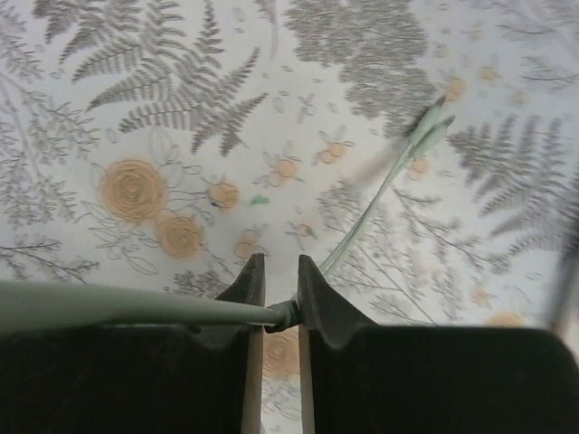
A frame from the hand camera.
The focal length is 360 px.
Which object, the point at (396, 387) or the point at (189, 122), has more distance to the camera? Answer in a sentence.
That would be the point at (189, 122).
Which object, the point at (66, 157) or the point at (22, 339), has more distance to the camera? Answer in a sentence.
That would be the point at (66, 157).
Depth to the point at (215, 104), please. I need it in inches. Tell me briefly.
8.9 in, roughly.
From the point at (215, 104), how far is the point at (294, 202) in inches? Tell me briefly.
approx 3.2 in
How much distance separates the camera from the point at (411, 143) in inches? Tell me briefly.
Maybe 9.7 in.
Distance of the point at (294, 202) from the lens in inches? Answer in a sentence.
Its depth is about 9.4 in.
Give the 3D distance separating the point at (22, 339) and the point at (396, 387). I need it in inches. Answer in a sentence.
They're about 1.4 in apart.
